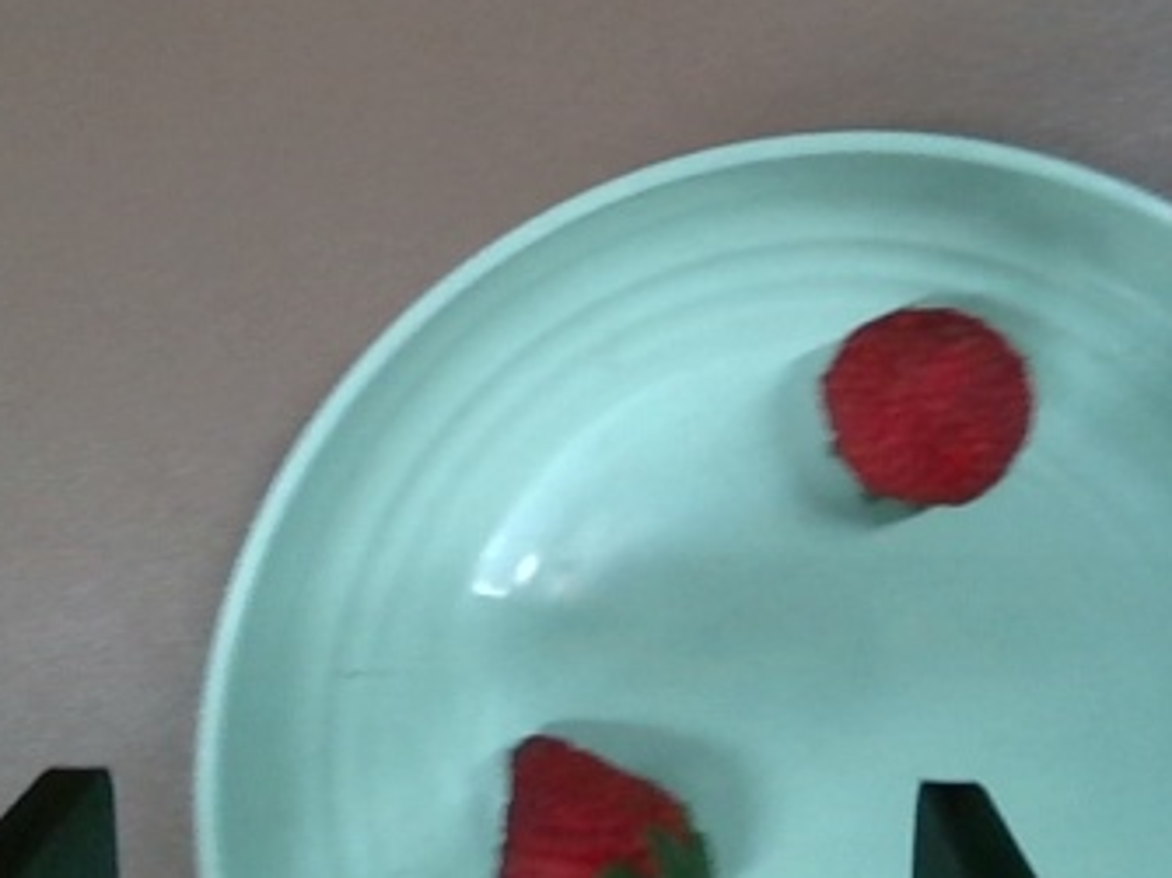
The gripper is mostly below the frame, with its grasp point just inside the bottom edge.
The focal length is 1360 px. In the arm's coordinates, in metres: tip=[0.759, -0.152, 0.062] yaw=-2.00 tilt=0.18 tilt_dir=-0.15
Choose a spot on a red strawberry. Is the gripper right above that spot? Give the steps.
Red strawberry: pixel (603, 862)
Where the gripper would land: (551, 772)
Error right in the image ≈ 0.008 m
Error up in the image ≈ -0.011 m
Image right, in the arm's axes = (cos(yaw), sin(yaw)) = (cos(-2.00), sin(-2.00)) = (-0.416, -0.909)
Image up, in the arm's axes = (-sin(yaw), cos(yaw)) = (0.909, -0.416)
Move = error right × image right + error up × image up = 0.008 × (-0.416, -0.909) + (-0.011) × (0.909, -0.416) = (-0.013, -0.003) m
New position = tip + move = (0.759, -0.152) + (-0.013, -0.003) = (0.746, -0.155) m
Distance to move = √((-0.013)² + (-0.003)²) = 0.013 m
Lined up (within 0.02 m)? 0.013 < 0.02, so yes
